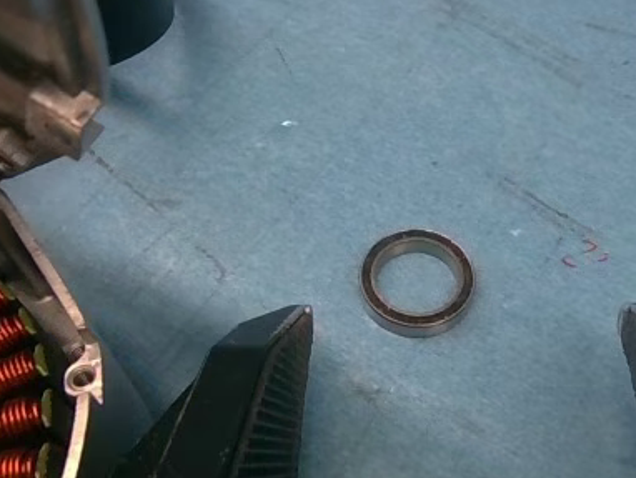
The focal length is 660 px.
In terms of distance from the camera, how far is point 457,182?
5.50 inches

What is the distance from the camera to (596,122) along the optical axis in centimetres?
14.9

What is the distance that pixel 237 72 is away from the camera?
0.164 meters

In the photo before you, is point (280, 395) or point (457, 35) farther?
point (457, 35)

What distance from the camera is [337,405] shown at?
0.111 m

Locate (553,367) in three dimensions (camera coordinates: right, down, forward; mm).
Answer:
(42, 23, 112)

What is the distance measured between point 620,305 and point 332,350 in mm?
55

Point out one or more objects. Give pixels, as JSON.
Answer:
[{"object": "small black ring", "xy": [418, 282]}]

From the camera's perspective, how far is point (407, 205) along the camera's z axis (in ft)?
0.448

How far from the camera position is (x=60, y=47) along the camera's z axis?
0.235 feet

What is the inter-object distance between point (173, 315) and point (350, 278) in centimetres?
3.3

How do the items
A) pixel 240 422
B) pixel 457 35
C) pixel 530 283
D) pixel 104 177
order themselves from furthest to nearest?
pixel 457 35, pixel 104 177, pixel 530 283, pixel 240 422

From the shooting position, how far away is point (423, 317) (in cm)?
11.8

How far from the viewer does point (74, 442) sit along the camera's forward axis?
0.259ft

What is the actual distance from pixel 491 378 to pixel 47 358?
70 millimetres

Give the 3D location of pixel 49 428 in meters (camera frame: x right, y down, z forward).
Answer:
(-0.032, 0.023, 0.082)

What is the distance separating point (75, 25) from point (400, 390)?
0.074 meters

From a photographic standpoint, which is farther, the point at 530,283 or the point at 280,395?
the point at 530,283
